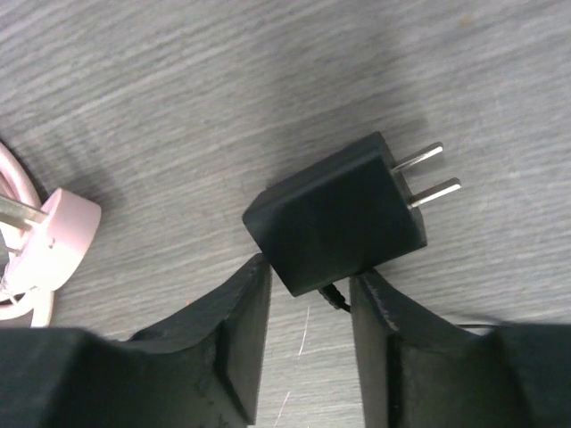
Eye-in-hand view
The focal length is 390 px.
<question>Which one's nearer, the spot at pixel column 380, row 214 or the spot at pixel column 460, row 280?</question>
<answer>spot at pixel column 380, row 214</answer>
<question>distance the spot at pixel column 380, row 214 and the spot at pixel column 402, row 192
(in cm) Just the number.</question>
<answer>0.9</answer>
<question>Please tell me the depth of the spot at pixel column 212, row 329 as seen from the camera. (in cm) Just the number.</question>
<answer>7.9</answer>
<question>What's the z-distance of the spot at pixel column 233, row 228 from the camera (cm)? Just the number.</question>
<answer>15.6</answer>
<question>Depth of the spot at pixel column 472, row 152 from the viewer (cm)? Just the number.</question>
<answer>12.2</answer>
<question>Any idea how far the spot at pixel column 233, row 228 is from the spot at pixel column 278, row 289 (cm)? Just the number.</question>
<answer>3.2</answer>
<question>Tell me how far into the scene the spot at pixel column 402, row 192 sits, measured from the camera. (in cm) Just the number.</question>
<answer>11.2</answer>
